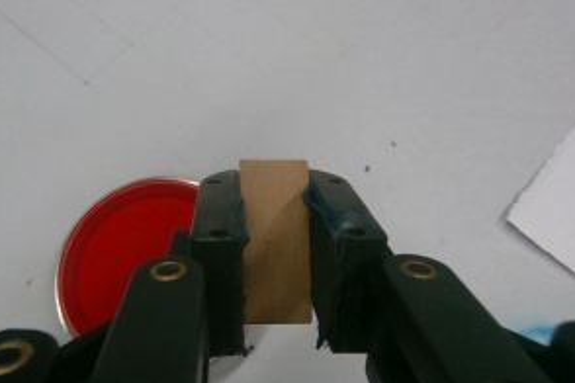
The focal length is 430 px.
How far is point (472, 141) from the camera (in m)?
0.192
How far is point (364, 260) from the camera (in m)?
0.084
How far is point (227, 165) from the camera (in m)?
0.189
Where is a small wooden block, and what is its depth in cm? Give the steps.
Pixel: (272, 180)
Opposite edges: (274, 160), (277, 322)
Span in the image = √((277 - 274)² + (322 - 160)²) = 162 px
Real span ≈ 4.0 cm
Distance = focal length · real span / span in the image = 430 · 4.0 / 162 = 10.6 cm
